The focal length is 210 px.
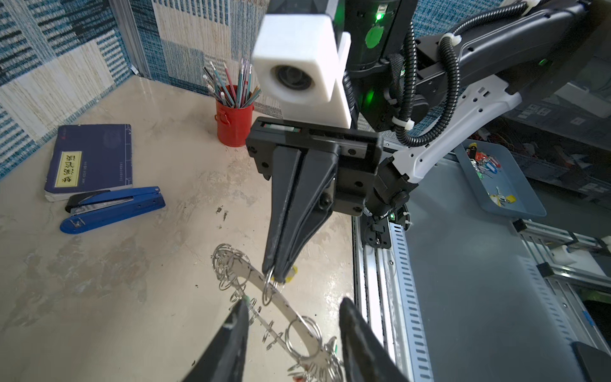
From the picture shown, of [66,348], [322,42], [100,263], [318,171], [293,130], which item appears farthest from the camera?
[100,263]

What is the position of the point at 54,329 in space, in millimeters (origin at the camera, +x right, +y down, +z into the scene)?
(-341, 195, 305)

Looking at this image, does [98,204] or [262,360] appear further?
[98,204]

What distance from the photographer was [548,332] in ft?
1.551

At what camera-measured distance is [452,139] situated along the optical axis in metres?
0.378

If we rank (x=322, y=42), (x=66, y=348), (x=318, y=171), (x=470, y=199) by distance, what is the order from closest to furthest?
(x=322, y=42)
(x=318, y=171)
(x=66, y=348)
(x=470, y=199)

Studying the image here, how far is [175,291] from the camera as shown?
1.195 feet

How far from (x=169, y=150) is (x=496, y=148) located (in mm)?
1100

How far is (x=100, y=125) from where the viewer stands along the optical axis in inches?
19.99

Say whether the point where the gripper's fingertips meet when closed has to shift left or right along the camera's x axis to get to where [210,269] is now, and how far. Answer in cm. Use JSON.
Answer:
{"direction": "left", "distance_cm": 15.1}

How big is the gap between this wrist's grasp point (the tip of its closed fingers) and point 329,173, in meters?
0.079

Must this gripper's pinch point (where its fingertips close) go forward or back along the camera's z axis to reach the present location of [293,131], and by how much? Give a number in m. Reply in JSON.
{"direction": "forward", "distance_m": 0.069}

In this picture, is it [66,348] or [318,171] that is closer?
[318,171]

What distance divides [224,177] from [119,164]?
0.722ft

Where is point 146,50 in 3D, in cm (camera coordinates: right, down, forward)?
(-45.8, -39.2, 67.1)

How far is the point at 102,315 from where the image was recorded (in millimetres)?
326

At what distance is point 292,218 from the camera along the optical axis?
134 mm

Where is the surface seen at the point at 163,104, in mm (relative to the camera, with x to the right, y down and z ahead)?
(-375, -216, 622)

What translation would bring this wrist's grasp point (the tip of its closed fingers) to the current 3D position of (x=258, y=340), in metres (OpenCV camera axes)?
(-0.056, 0.189, 0.257)

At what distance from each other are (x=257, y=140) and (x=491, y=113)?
39.1cm

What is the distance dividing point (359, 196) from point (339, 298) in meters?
0.313

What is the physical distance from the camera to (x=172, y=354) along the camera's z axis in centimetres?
31.8

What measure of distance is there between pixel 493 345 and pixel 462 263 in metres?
0.155

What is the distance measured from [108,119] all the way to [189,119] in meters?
0.188

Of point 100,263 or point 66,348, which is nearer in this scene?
point 66,348

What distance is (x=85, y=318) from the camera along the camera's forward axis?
319 mm

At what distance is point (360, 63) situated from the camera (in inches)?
6.88
